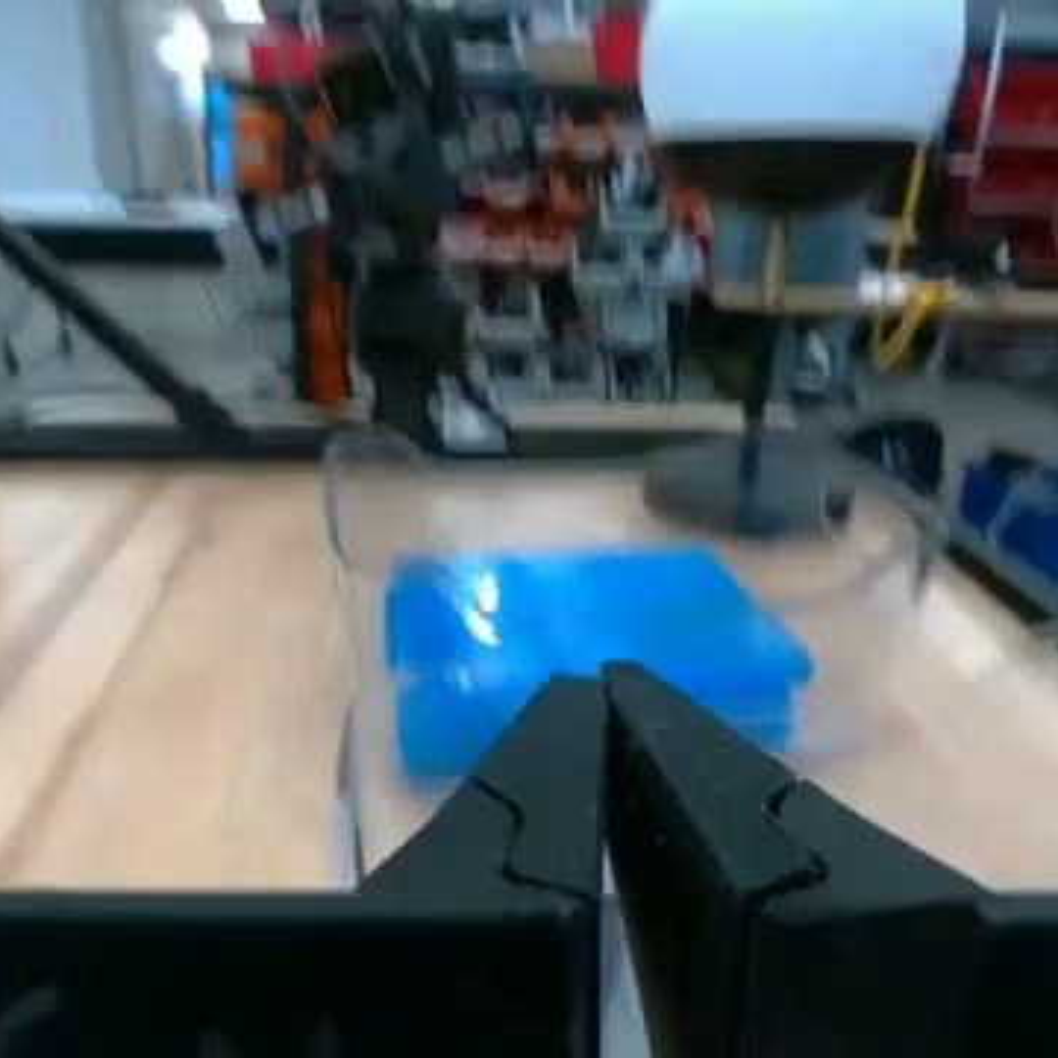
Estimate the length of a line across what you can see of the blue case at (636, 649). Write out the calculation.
Physical span ≈ 17.8 cm
Edges: (393, 671), (791, 636)
Span in the image = sqrt((791 - 393)^2 + (671 - 636)^2) = 400 px
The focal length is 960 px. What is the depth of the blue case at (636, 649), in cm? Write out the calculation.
Distance from the camera = focal length * physical span / span in the image = 960 * 17.8 / 400 = 42.7 cm
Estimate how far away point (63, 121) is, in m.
4.405
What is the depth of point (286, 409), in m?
0.826
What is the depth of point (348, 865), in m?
0.353
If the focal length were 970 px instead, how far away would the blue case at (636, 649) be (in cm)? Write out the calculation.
Distance from the camera = focal length * physical span / span in the image = 970 * 17.8 / 400 = 43.2 cm
